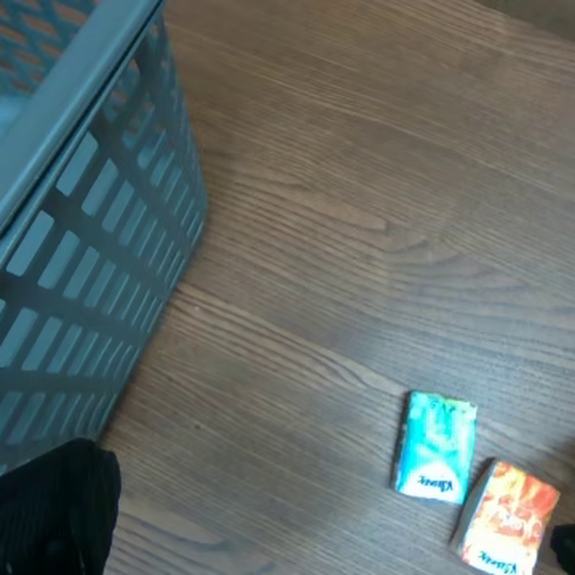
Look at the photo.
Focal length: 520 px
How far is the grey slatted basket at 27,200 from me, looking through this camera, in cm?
about 16.2 cm
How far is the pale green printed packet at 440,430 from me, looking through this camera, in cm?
about 38.7 cm
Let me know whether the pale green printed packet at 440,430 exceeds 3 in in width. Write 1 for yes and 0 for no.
0
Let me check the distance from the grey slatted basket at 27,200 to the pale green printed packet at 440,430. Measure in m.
about 0.309 m
